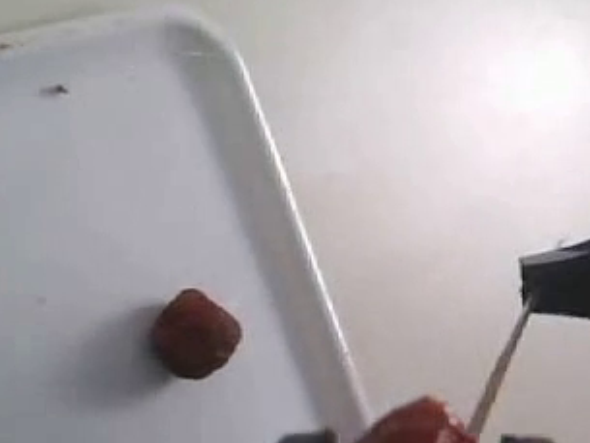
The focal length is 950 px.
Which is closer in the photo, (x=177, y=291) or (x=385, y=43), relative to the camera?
(x=177, y=291)

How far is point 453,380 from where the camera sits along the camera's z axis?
0.434 meters

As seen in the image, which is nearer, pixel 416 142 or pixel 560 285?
pixel 560 285

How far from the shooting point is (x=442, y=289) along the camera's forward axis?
1.436ft

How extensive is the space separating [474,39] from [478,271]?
0.119 meters

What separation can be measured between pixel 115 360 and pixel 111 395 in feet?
0.037

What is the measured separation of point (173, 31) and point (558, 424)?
0.281 m

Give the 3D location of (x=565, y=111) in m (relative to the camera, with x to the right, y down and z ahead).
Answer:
(0.152, -0.062, 0.524)

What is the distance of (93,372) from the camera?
1.048 ft

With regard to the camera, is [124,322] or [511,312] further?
[511,312]

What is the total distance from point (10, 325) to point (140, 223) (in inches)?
2.23

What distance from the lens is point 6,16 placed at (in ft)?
1.058

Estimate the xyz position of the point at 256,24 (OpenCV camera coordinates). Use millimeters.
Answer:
(-15, -79, 389)

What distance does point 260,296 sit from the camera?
36.7 centimetres

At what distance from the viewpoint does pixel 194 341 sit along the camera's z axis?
32.1 centimetres

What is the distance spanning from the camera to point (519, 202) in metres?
0.485

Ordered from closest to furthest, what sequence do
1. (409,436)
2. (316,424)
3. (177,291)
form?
(409,436) < (177,291) < (316,424)

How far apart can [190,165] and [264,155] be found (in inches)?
1.22

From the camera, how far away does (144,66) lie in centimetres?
35.0

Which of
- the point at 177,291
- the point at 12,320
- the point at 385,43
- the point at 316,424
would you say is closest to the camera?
the point at 12,320

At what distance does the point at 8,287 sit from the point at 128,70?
3.45 inches

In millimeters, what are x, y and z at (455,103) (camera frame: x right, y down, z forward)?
(78, -58, 463)

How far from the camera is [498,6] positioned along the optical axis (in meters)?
0.496
